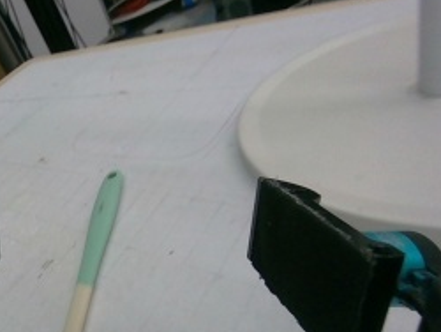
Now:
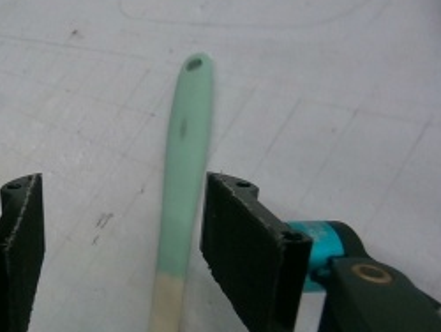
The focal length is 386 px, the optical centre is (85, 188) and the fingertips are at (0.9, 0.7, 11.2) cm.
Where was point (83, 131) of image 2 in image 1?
[40, 215]
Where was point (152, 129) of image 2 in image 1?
[84, 212]
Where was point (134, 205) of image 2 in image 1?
[68, 254]
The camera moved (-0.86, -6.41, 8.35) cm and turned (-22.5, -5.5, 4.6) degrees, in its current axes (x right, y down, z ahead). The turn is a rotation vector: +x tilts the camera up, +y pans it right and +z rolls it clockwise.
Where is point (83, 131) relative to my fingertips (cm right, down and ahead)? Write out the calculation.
In image 1: (40, 215)
Lens distortion: small
Corrected for the turn = (40, 215) rotated by (22.5, 5.5, -4.6) degrees = (72, 62)
Shift in y = 62 - 131 = -69 px
Pixels from centre = 62 - 188 = -126 px
Depth = (focal length * move down - pixels from centre * move ahead) / shift = (386 * (-6.41) - (-126) * 8.35) / (-69) = (-2474.26 - (-1052.1)) / (-69) = -1422.16 / (-69) = 20.6 cm
Right of the camera = (x - centre x) * depth / focal length = (83 - 85) * 20.6 / 386 = -0.1 cm
Down from the camera = (y - centre y) * depth / focal length = (131 - 188) * 20.6 / 386 = -3.0 cm
From the fingertips = (right, down, depth) - fingertips = (-0.1, -3.0, 20.6) - (0.9, 0.7, 11.2) = (-1.0, -3.7, 9.4) cm
Between the fingers? no
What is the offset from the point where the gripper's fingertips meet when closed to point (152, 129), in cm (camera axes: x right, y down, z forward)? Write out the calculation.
In image 1: (84, 212)
Lens distortion: small
Corrected for the turn = (84, 212) rotated by (22.5, 5.5, -4.6) degrees = (118, 54)
Shift in y = 54 - 129 = -75 px
Pixels from centre = 54 - 188 = -134 px
Depth = (focal length * move down - pixels from centre * move ahead) / shift = (386 * (-6.41) - (-134) * 8.35) / (-75) = (-2474.26 - (-1118.9)) / (-75) = -1355.36 / (-75) = 18.1 cm
Right of the camera = (x - centre x) * depth / focal length = (152 - 85) * 18.1 / 386 = 3.1 cm
Down from the camera = (y - centre y) * depth / focal length = (129 - 188) * 18.1 / 386 = -2.8 cm
From the fingertips = (right, down, depth) - fingertips = (3.1, -2.8, 18.1) - (0.9, 0.7, 11.2) = (2.2, -3.5, 6.9) cm
Between the fingers? no
